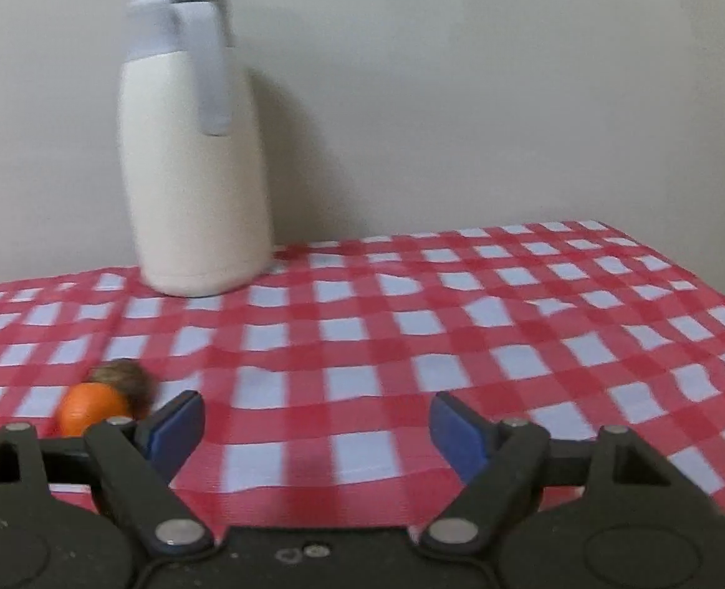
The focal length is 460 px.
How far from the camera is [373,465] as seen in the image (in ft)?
0.714

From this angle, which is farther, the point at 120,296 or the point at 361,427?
the point at 120,296

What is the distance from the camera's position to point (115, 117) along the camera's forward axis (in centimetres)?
42.5

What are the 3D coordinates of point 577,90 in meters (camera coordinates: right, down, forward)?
(0.273, -0.251, 0.496)

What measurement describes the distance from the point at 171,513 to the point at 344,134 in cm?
46.6

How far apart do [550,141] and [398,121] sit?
0.195 meters

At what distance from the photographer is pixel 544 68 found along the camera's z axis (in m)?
0.480

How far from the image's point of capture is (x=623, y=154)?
0.540m

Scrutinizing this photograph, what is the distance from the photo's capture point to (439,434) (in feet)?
0.415

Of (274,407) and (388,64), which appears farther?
(388,64)

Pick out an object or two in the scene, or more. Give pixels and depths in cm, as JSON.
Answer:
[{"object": "kiwi", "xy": [122, 376], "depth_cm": 24.7}]

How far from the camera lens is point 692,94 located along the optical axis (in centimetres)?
52.1

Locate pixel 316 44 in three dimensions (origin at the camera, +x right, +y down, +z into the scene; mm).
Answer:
(-43, -260, 434)

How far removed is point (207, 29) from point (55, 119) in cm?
27.1

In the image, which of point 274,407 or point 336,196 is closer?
point 274,407

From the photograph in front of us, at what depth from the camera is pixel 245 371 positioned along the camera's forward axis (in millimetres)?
281

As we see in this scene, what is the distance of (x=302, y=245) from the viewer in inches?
19.21

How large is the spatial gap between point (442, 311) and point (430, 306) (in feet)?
0.040
